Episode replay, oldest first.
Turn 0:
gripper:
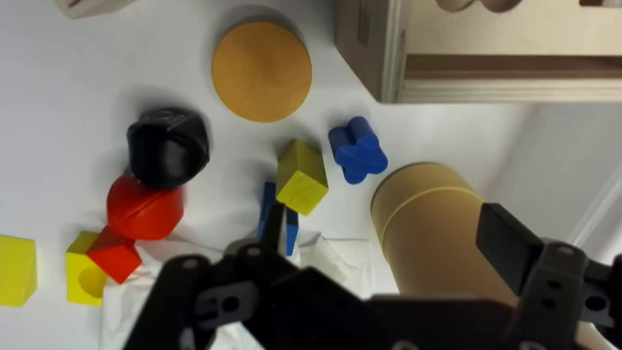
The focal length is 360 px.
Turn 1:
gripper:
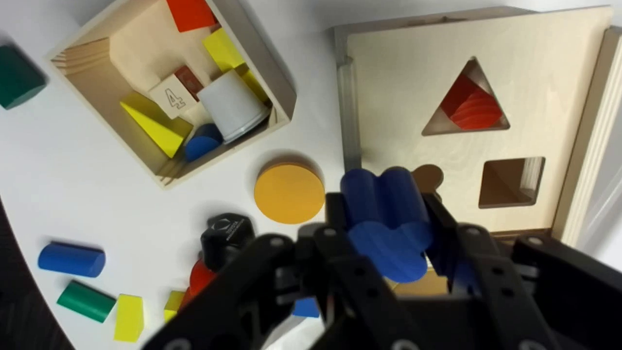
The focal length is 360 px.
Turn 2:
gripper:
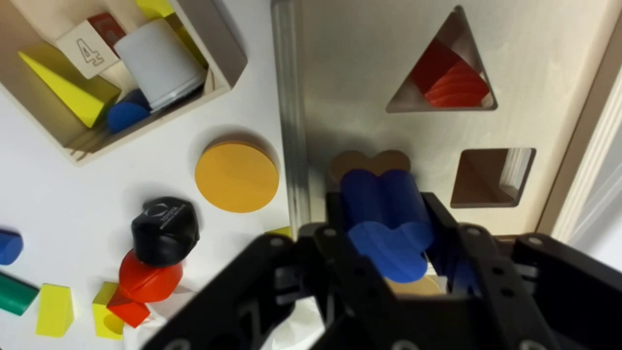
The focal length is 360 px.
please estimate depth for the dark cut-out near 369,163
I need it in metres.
0.167 m
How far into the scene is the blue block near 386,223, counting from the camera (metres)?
0.138 m
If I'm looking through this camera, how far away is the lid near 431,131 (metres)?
0.161 m
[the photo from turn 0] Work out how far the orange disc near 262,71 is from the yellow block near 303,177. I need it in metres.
0.080 m
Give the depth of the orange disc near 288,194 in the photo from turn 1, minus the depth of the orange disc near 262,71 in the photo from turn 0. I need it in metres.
0.103 m
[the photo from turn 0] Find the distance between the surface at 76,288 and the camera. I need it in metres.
0.317 m
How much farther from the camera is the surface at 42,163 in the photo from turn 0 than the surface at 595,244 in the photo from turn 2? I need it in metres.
0.070 m
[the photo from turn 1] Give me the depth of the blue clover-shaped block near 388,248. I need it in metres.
0.141 m
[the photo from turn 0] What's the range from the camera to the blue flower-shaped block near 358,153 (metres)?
0.267 m
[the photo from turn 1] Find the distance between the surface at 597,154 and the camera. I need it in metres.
0.196 m
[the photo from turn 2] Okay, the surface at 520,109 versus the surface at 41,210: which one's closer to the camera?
The surface at 520,109
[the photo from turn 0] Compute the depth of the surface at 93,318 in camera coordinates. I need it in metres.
0.379 m
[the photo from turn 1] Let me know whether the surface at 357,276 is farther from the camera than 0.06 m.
Yes
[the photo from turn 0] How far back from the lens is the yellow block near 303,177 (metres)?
0.248 m
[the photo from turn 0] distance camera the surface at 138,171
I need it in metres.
0.251 m
